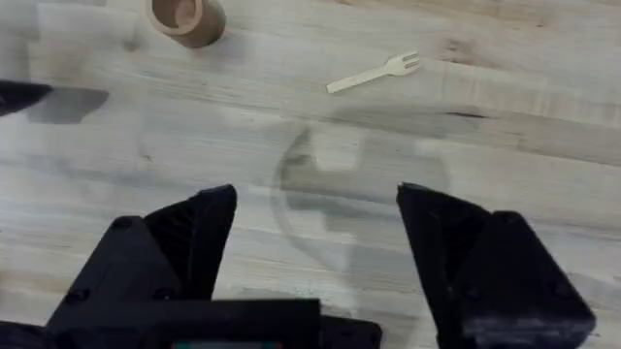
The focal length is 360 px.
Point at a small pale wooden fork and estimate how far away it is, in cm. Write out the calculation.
Position in the image: (402, 64)
Endpoints: (326, 86), (418, 60)
Apparent size = sqrt((418 - 326)^2 + (86 - 60)^2) = 96 px
Actual size: about 11.2 cm
Depth = focal length * actual size / apparent size = 360 * 11.2 / 96 = 42.0 cm
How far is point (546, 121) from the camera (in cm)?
42.1
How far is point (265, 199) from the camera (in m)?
0.44
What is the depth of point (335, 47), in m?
0.41
